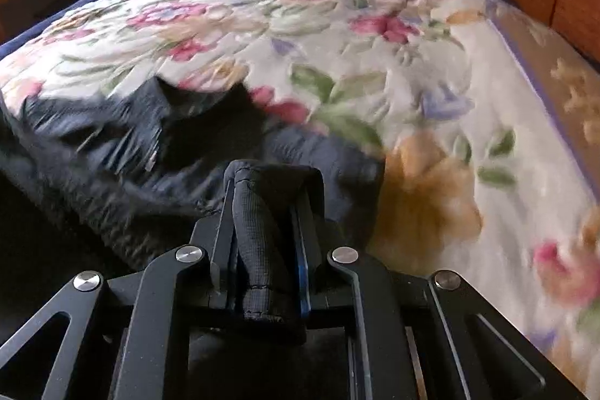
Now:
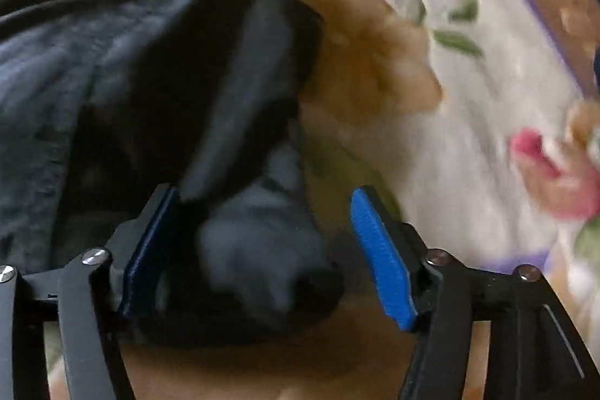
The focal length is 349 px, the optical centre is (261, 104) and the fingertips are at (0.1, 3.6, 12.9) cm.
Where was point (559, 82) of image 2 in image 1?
[576, 193]
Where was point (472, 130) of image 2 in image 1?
[504, 248]
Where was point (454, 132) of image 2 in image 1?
[490, 251]
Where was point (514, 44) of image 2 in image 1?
[541, 166]
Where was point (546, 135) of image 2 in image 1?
[562, 242]
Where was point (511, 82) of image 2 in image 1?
[537, 202]
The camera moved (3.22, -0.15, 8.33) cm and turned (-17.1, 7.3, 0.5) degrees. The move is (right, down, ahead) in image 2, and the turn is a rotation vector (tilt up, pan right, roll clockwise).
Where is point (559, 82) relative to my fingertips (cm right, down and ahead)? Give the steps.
Same point in image 1: (576, 193)
Lens distortion: too large to triangulate
Estimated depth ≈ 20.0 cm
Right of the camera ≈ 23.8 cm
Down from the camera ≈ -1.7 cm
Offset = (right, down, depth) − fingertips = (23.8, -1.7, 20.0) − (0.1, 3.6, 12.9) = (23.7, -5.3, 7.1) cm
Between the fingers? no
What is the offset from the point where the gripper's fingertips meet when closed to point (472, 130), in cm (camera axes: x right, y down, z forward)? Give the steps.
Same point in image 1: (504, 248)
Lens distortion: too large to triangulate
Estimated depth ≈ 19.0 cm
Right of the camera ≈ 13.3 cm
Down from the camera ≈ 1.7 cm
Offset = (right, down, depth) − fingertips = (13.3, 1.7, 19.0) − (0.1, 3.6, 12.9) = (13.2, -1.9, 6.1) cm
Between the fingers? no
